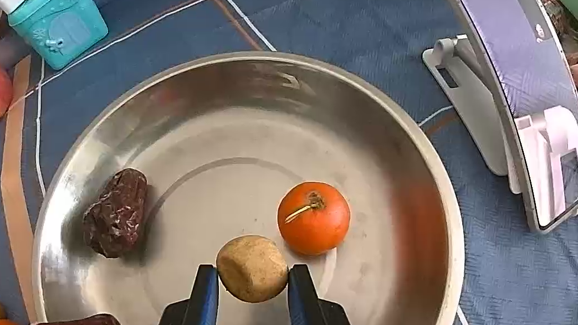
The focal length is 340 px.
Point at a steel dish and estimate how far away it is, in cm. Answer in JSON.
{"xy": [434, 162], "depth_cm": 15.0}
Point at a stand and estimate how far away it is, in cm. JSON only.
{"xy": [474, 109], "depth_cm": 18.8}
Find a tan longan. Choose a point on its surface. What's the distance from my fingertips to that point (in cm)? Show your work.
Where the fingertips would meet: at (251, 281), depth ≈ 12.9 cm
Tan longan: at (252, 268), depth ≈ 11.4 cm
Forward = object depth − fingertip depth = 11.4 − 12.9 = -1.5 cm
Right of the fingertips ≈ 0.0 cm
Down from the fingertips ≈ -0.9 cm
Straight-line distance = √(forward² + right² + down²) = √((-1.5)² + 0.0² + (-0.9)²) = 1.7 cm
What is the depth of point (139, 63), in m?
0.257
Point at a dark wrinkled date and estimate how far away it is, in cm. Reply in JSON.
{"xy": [116, 213], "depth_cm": 17.5}
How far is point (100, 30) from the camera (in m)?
0.285
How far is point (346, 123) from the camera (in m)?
0.190
